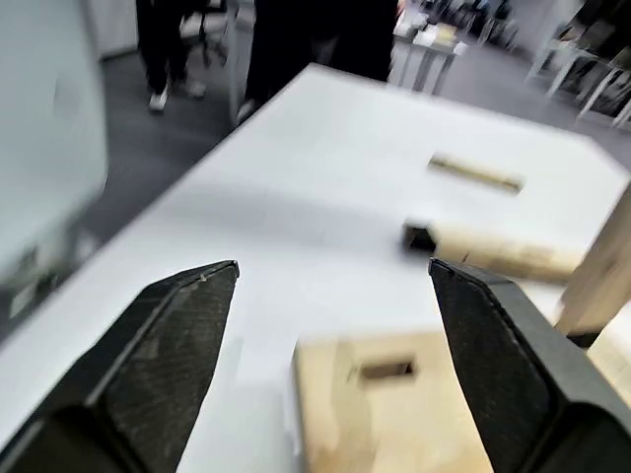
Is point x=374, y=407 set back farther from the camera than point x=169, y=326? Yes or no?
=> yes
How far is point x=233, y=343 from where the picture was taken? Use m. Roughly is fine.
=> 0.17 meters
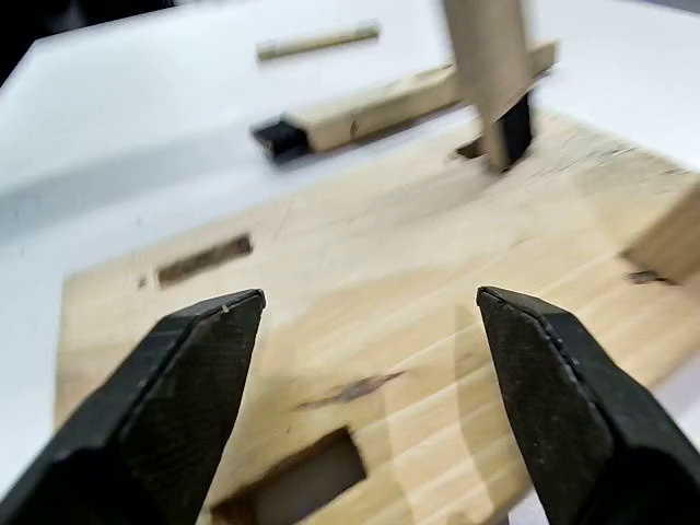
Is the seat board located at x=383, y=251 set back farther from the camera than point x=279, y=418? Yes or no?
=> yes
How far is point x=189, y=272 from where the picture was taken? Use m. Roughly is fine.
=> 0.14 meters
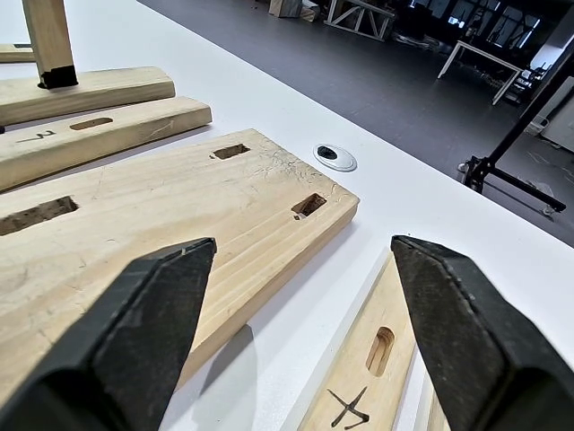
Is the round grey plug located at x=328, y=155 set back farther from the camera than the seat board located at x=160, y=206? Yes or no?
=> yes
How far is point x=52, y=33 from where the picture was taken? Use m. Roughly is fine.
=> 0.21 meters
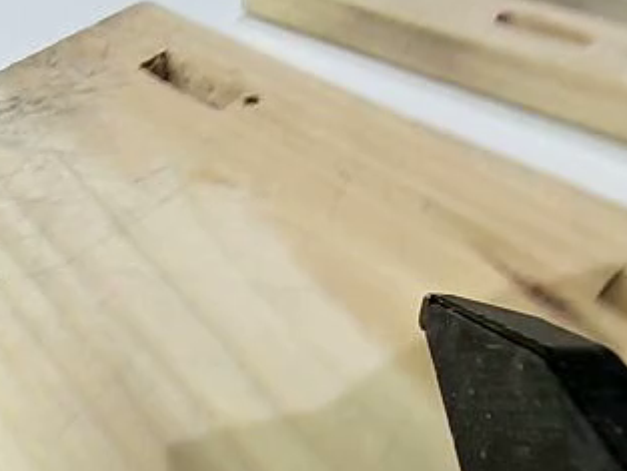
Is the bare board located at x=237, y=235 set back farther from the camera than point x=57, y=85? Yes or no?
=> no
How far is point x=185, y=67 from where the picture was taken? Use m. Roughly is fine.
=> 0.20 meters
